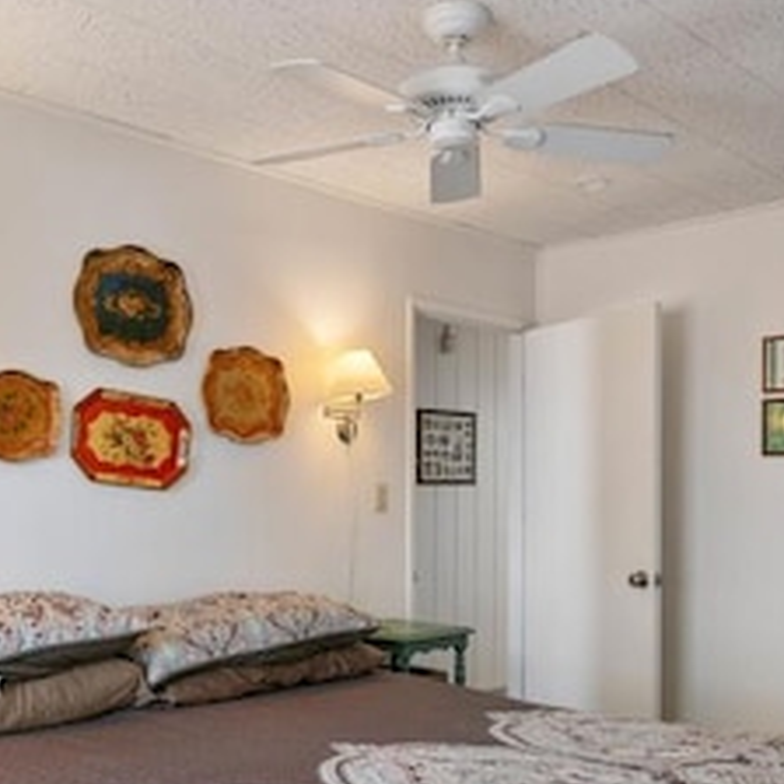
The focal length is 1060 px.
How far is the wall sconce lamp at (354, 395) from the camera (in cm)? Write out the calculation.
Edges: (351, 348), (351, 444)
True size ≈ 35.3 cm
Size in the image = 444 − 348 = 96 px
Depth = focal length × true size / size in the image = 1060 × 35.3 / 96 = 389.8 cm
